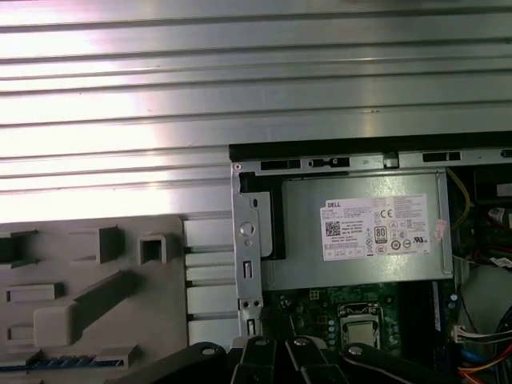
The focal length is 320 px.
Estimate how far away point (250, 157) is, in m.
0.212
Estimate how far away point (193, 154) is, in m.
0.381
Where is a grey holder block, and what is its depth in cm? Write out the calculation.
Pixel: (109, 246)
Endpoints: (96, 229), (98, 264)
Span in the image = sqrt((98 - 96)**2 + (264 - 229)**2) = 35 px
True span ~ 3.7 cm
Distance from the camera = focal length * true span / span in the image = 320 * 3.7 / 35 = 33.8 cm
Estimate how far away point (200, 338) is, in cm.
37.3
